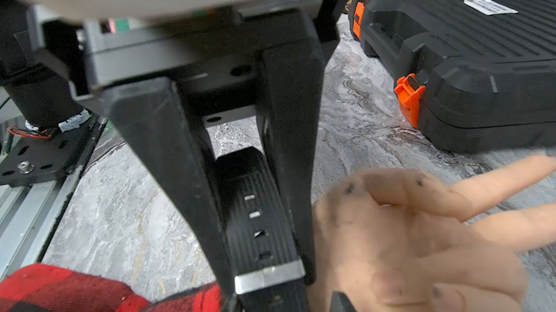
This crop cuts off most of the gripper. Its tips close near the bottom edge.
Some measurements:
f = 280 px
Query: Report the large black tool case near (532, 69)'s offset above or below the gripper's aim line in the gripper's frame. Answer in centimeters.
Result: Go 3.9 centimeters up.
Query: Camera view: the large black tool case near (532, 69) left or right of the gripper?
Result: Hmm, right.
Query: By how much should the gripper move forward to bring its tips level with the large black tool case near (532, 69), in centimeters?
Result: Roughly 19.2 centimeters ahead of the tips.
